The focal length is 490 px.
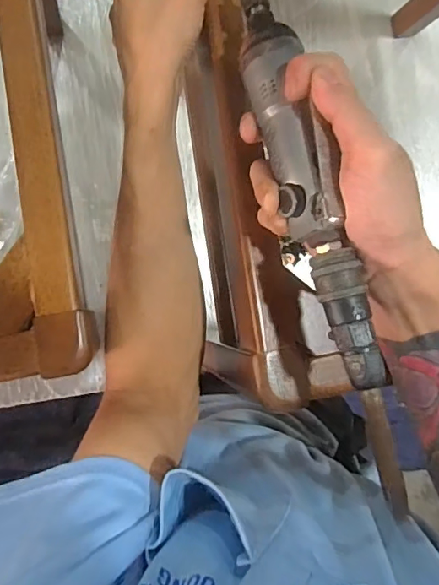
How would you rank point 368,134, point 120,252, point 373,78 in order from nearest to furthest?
1. point 368,134
2. point 120,252
3. point 373,78

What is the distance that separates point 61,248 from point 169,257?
0.086 metres

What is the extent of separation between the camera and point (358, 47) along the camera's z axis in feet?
2.507

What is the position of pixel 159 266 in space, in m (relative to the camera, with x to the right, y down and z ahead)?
(-0.045, -0.020, 0.359)

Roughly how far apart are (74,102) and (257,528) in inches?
25.14

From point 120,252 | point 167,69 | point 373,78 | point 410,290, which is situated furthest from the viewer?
point 373,78

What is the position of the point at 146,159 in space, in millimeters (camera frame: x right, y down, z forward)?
(-52, -95, 334)

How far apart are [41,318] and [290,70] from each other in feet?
0.689

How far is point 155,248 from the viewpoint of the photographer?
0.355m

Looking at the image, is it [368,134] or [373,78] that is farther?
[373,78]

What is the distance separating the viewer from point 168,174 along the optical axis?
347 millimetres

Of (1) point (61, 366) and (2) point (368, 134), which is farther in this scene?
(1) point (61, 366)

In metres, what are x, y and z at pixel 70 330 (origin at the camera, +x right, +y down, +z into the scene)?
(-0.093, 0.023, 0.302)

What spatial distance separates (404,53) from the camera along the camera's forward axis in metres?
0.794

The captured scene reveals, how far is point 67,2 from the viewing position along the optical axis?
2.291 ft

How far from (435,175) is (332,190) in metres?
0.626

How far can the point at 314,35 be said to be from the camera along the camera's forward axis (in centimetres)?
76.0

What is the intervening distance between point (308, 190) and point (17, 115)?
19.4cm

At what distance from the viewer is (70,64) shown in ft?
2.299

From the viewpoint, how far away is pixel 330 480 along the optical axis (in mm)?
417

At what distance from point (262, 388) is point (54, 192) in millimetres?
185

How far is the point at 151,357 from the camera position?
1.201 feet

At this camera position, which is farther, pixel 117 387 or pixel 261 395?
pixel 117 387
